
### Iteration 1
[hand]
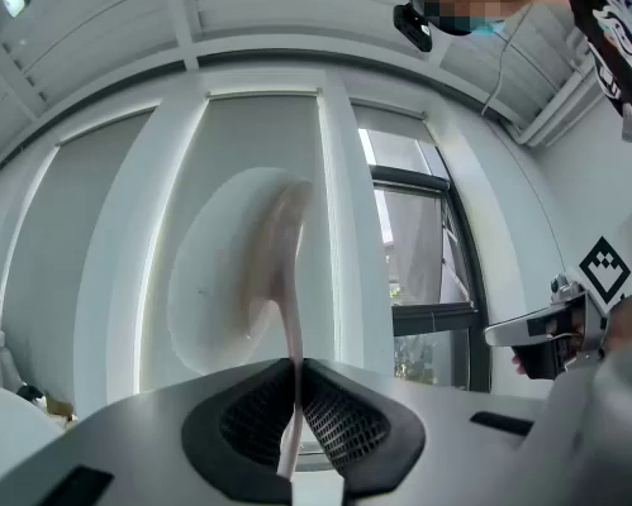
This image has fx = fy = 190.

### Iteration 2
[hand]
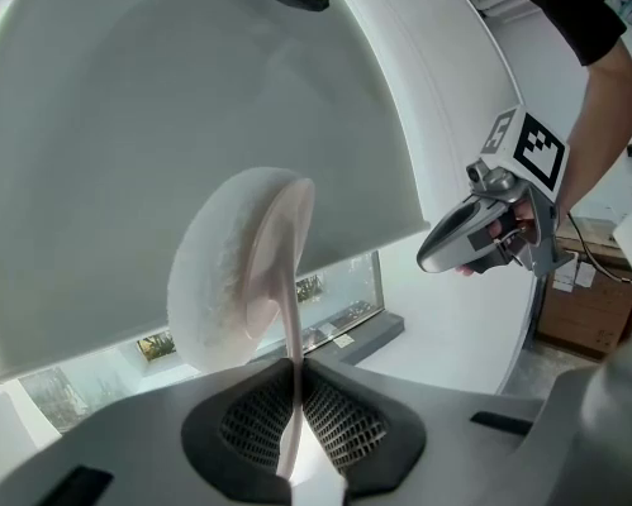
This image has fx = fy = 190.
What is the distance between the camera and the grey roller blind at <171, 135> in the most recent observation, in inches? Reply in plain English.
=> Looks like 6.1 inches.
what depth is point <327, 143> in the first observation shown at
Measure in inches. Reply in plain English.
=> Around 39.6 inches.
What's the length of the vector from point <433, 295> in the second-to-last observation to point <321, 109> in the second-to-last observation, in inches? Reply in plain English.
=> roughly 58.5 inches
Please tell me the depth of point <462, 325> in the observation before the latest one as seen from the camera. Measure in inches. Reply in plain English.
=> Somewhere near 34.4 inches.
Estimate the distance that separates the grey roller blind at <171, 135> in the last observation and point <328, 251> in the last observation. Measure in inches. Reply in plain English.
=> ~9.1 inches
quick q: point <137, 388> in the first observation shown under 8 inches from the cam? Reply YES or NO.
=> NO
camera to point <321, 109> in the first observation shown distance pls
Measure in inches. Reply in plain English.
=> That's 47.1 inches.
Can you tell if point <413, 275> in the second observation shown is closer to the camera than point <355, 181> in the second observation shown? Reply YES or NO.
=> NO
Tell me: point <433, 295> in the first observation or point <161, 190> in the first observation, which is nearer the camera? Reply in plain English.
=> Point <161, 190> in the first observation, by the look of it.
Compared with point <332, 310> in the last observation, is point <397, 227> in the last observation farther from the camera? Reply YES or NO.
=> NO
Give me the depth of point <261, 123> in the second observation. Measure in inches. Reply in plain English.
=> That's 8.0 inches.
